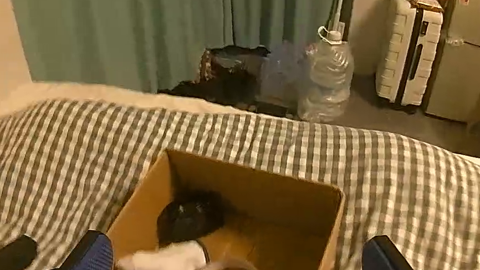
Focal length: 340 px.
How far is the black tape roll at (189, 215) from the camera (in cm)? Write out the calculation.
True span ≈ 9.9 cm
Edges: (157, 221), (231, 207)
Apparent span = sqrt((231 - 157)^2 + (221 - 207)^2) = 75 px
Distance from the camera = focal length * true span / apparent span = 340 * 9.9 / 75 = 44.9 cm
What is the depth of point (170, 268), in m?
0.358
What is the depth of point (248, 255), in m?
0.407
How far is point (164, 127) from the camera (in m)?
0.520
